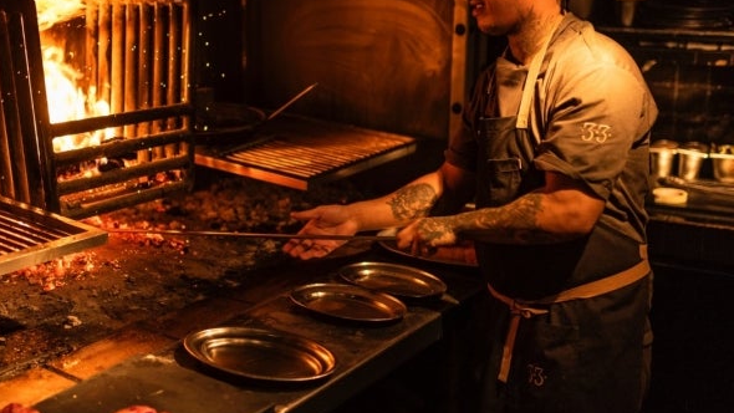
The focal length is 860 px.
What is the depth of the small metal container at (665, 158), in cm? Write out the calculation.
Opposite edges: (664, 139), (664, 178)
Physical size ≈ 23.1 cm
Size in pixels = 178 - 139 = 39 px
Distance from the camera = focal length · physical size / size in pixels = 860 · 23.1 / 39 = 509.4 cm
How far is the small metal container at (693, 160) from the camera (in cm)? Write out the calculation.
Opposite edges: (693, 143), (693, 180)
Physical size ≈ 21.7 cm
Size in pixels = 180 - 143 = 37 px
Distance from the camera = focal length · physical size / size in pixels = 860 · 21.7 / 37 = 504.4 cm
